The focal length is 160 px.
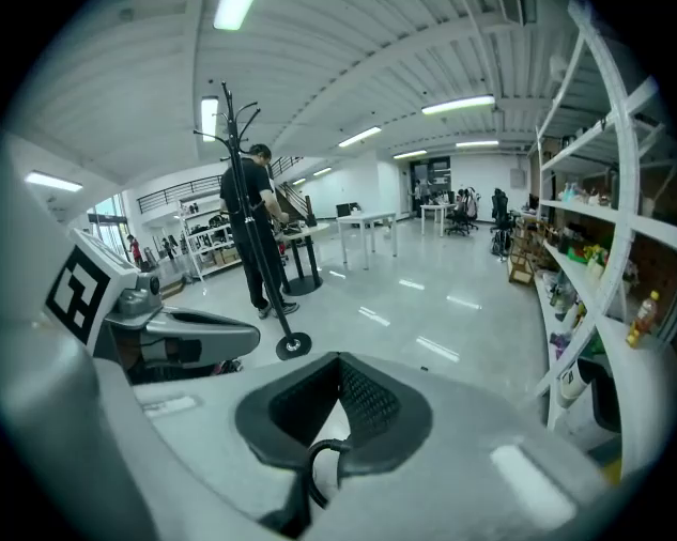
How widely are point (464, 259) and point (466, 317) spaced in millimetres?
1534

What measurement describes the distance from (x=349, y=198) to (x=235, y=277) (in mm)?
4706

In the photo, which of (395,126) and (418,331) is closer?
(418,331)

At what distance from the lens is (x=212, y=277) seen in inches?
121.01

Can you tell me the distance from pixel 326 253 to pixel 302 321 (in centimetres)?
207.8

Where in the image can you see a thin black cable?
[310,469]

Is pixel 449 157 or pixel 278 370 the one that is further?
pixel 449 157

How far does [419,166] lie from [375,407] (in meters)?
7.66

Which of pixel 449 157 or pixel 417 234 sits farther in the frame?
pixel 449 157

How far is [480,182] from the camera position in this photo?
420.6 centimetres

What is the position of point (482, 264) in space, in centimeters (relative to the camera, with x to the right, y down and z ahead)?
(220.2, -9.8, 197.1)

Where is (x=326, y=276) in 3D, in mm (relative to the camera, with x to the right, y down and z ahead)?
(-173, 87, 2351)

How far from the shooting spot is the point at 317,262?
295.8cm

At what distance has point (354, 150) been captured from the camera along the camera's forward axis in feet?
15.23

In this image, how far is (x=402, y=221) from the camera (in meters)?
6.14

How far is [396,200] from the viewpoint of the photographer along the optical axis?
225.41 inches

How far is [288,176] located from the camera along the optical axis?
5.92 meters

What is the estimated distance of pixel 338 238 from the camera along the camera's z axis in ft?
14.86
